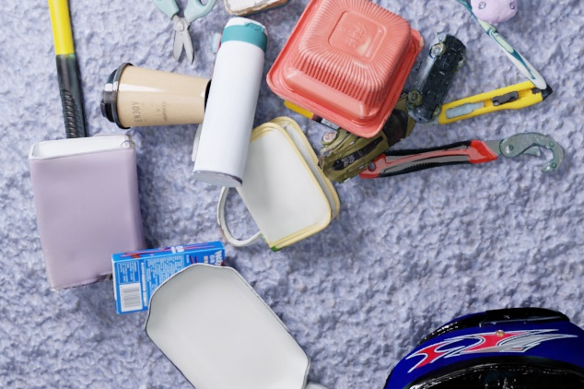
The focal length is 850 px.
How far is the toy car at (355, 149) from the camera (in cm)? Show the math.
Opposite edges: (318, 165), (413, 119)
Physical size across the view ~ 14.0 cm
Size in the image = sqrt((413 - 318)**2 + (165 - 119)**2) = 106 px
Depth = focal length * physical size / size in the image = 850 * 14.0 / 106 = 112.3 cm
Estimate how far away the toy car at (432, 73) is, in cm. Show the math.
Opposite edges: (456, 37), (414, 119)
Physical size across the view ~ 12.1 cm
Size in the image = sqrt((456 - 414)**2 + (119 - 37)**2) = 92 px
Depth = focal length * physical size / size in the image = 850 * 12.1 / 92 = 111.8 cm
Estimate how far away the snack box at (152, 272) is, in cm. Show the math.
Opposite edges: (112, 276), (223, 261)
Physical size across the view ~ 15.9 cm
Size in the image = sqrt((223 - 112)**2 + (276 - 261)**2) = 112 px
Depth = focal length * physical size / size in the image = 850 * 15.9 / 112 = 120.7 cm
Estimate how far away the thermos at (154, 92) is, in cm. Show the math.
Opposite edges: (102, 91), (204, 111)
Physical size across the view ~ 14.2 cm
Size in the image = sqrt((204 - 102)**2 + (111 - 91)**2) = 104 px
Depth = focal length * physical size / size in the image = 850 * 14.2 / 104 = 116.1 cm
